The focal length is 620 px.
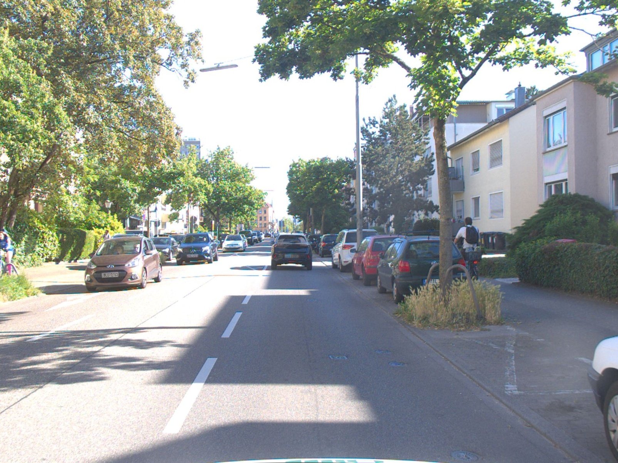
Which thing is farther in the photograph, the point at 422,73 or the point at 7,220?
the point at 7,220

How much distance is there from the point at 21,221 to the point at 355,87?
60.8 ft

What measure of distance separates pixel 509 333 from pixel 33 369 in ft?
21.9

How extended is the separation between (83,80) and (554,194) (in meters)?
19.8

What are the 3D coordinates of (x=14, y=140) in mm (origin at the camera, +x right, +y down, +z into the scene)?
(-7087, -2085, 14916)

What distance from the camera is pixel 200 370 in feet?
23.4

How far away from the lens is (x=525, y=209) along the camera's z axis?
3813 centimetres

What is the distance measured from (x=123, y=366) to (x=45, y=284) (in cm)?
1543

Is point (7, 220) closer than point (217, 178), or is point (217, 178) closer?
point (7, 220)

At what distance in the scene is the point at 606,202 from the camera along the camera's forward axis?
26.8m

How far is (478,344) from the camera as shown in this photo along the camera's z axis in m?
8.62

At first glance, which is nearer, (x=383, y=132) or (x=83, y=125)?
(x=83, y=125)

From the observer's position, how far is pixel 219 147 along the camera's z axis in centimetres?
7343

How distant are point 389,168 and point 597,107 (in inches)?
723

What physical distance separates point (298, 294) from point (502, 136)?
89.6 feet

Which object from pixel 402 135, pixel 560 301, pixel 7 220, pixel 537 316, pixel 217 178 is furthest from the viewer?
pixel 217 178

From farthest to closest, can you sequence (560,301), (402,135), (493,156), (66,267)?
(402,135)
(493,156)
(66,267)
(560,301)

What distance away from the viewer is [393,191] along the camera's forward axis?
47.7 metres

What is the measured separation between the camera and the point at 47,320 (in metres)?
11.8

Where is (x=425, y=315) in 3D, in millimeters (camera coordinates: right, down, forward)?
(2011, 1387, 10856)

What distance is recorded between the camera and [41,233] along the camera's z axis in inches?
1179

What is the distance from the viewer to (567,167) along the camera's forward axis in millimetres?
28298

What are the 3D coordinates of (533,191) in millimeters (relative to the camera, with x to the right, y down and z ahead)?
(13711, -2298, 38161)
